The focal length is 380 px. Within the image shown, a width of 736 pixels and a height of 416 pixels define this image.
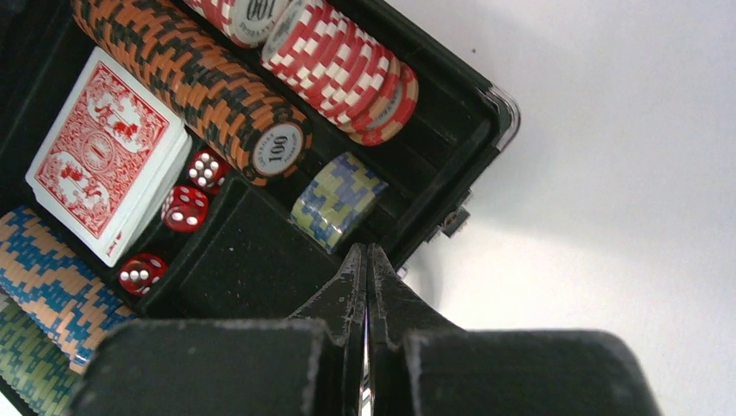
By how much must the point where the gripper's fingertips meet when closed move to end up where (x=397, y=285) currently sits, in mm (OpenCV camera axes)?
(8, 4, -50)

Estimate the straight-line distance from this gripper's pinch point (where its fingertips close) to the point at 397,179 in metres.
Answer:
0.04

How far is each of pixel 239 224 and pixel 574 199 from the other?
0.551 feet

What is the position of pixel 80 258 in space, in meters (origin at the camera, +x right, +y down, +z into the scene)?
(-0.163, 0.028, 0.207)

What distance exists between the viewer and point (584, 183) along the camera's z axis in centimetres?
17.0

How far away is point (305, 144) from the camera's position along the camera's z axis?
18.0 cm

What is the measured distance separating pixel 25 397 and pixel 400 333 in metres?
0.25

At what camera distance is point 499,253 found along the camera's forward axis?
0.18 meters

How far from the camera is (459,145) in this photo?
154 mm

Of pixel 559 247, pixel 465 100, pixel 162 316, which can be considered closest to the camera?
pixel 465 100

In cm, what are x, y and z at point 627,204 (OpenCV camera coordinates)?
(11.5, -0.1, 16.7)

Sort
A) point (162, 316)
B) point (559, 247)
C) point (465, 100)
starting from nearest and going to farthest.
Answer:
point (465, 100)
point (559, 247)
point (162, 316)

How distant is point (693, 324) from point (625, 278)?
3.4 centimetres

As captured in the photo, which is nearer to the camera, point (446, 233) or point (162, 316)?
point (446, 233)

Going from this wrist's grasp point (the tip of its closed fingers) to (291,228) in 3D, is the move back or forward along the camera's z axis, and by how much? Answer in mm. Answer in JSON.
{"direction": "forward", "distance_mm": 46}

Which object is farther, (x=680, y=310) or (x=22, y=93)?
(x=22, y=93)

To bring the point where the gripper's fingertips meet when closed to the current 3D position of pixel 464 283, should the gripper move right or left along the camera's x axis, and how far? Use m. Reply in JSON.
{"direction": "right", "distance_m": 0.048}

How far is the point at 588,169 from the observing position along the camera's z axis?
16.9 cm

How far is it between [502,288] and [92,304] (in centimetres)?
21.1

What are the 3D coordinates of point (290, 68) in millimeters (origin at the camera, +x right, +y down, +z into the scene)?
(-35, -60, 160)

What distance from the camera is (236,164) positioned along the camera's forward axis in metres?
0.16

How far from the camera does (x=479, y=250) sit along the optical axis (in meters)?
0.18

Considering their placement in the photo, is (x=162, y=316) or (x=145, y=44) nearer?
(x=145, y=44)

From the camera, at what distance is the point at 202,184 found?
0.18m

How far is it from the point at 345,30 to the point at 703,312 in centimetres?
19.9

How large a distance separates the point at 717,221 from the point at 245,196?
8.64 inches

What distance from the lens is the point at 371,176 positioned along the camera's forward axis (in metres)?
0.16
